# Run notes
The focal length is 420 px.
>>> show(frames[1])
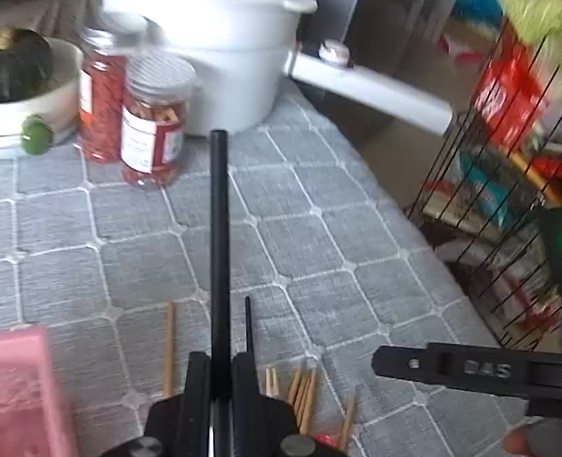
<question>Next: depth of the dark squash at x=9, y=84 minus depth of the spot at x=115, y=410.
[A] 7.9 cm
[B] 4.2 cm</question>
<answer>A</answer>
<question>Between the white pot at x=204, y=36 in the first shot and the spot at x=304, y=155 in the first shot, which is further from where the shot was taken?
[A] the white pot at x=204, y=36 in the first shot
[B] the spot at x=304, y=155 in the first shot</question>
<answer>B</answer>
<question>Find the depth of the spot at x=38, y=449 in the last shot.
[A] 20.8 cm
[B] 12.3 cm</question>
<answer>A</answer>
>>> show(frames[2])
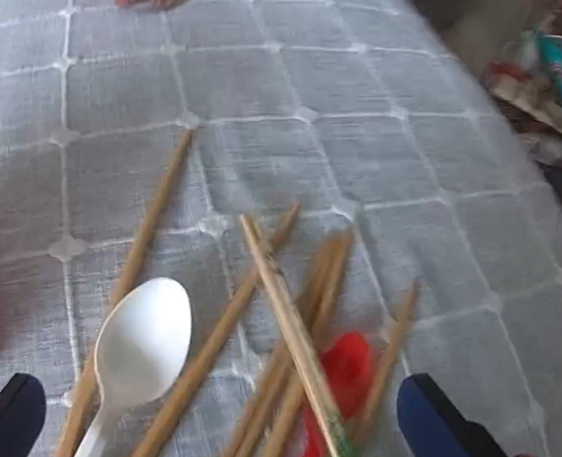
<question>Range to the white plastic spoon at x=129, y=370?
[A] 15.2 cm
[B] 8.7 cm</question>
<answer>A</answer>
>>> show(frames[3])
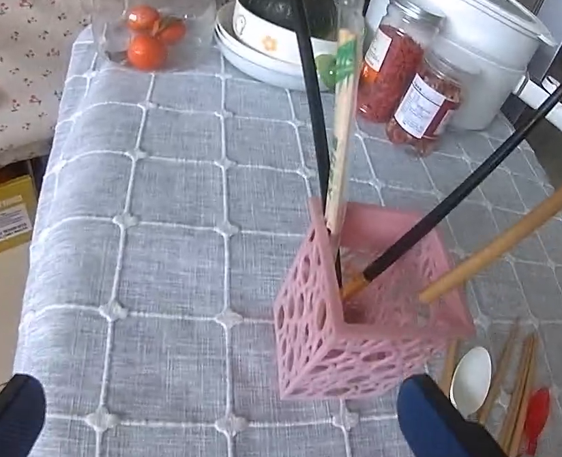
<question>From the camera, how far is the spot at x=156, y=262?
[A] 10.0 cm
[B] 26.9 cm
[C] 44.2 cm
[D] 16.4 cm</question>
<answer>B</answer>
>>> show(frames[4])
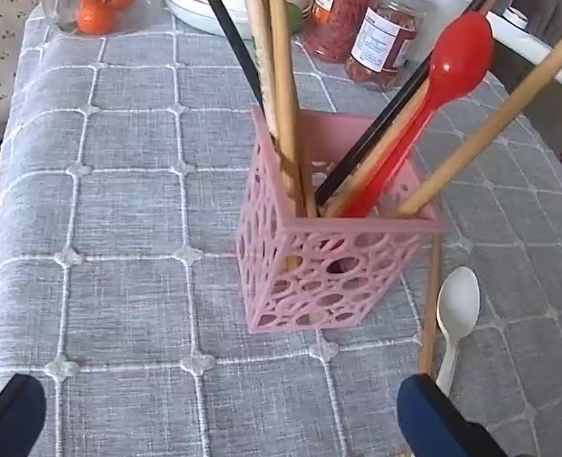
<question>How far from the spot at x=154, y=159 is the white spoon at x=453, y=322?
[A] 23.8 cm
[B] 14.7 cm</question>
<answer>A</answer>
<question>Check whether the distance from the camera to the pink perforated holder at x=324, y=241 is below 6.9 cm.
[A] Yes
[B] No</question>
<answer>B</answer>
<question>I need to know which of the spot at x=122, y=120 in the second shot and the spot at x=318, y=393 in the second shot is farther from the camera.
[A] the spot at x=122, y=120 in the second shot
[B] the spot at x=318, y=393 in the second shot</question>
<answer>A</answer>
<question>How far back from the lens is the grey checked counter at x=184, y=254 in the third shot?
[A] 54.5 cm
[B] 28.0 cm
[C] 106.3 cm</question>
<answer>B</answer>
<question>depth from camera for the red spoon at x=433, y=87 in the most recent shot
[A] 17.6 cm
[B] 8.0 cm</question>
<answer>A</answer>
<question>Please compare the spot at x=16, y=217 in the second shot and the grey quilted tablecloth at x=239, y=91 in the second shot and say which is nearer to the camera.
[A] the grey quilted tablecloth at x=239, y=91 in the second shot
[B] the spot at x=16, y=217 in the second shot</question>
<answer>B</answer>
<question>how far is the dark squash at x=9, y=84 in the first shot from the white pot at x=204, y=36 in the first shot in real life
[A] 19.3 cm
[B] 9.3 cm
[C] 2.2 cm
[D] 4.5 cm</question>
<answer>A</answer>
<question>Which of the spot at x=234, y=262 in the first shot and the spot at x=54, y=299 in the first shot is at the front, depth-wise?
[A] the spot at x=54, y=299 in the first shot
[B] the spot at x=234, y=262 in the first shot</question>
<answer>A</answer>
